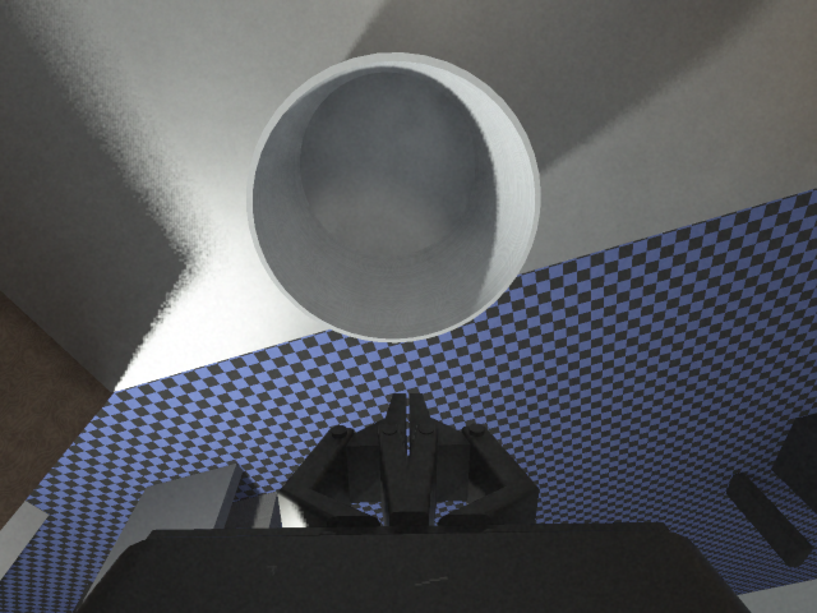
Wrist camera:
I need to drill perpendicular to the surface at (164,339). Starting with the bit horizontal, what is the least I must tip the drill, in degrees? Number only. 90
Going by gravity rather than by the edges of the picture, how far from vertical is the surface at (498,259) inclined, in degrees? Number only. 0
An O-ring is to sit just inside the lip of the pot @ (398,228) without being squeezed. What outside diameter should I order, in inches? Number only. 8
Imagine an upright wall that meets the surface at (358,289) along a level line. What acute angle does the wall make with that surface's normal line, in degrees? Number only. 89
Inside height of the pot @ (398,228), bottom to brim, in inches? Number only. 7
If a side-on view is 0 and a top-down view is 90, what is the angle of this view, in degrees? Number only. 57
